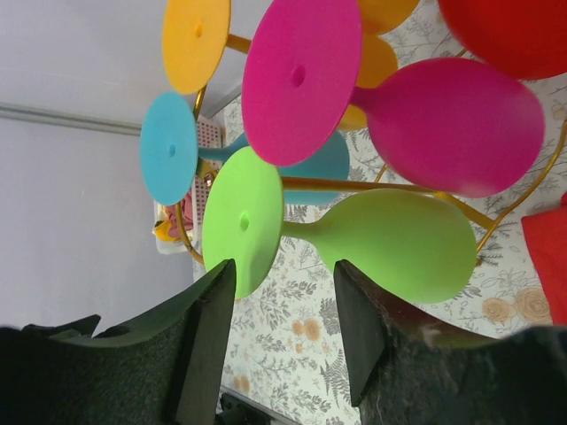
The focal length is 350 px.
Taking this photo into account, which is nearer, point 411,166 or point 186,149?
point 411,166

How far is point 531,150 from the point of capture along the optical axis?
0.670 ft

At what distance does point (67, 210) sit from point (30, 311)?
258mm

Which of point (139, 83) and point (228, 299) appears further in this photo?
point (139, 83)

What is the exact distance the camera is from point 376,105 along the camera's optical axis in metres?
0.172

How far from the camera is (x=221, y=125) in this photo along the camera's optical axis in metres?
0.890

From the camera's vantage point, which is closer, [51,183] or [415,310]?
[415,310]

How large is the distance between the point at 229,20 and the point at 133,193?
3.053 ft

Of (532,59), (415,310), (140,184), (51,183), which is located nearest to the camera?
(415,310)

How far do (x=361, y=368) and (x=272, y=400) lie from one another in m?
0.721

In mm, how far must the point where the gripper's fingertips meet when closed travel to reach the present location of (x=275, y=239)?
11

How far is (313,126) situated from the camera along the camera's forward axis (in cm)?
13.1

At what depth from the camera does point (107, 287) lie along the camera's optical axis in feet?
3.048

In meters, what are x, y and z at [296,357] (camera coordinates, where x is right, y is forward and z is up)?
(0.018, 0.659, -0.268)

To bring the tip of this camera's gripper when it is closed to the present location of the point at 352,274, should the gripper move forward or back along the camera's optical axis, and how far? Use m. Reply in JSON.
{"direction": "back", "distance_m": 0.035}

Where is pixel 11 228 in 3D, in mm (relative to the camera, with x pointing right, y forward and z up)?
(-655, 815, -29)

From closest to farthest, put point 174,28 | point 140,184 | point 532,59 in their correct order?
point 532,59, point 174,28, point 140,184

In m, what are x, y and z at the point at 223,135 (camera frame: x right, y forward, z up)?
(-0.159, 0.878, 0.204)

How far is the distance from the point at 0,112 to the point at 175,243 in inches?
20.25

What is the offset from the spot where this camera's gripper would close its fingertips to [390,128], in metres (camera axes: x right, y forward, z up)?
(0.054, 0.030, 0.064)

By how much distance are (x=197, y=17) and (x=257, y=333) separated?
0.675 m

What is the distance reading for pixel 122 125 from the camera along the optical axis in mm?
989

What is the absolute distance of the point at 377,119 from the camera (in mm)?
178

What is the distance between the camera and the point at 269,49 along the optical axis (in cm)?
15.2

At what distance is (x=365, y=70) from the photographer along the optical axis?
259 mm

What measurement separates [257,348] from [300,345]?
15.3cm

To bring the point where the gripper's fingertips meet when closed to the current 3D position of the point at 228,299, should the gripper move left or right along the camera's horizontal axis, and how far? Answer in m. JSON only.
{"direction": "left", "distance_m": 0.020}
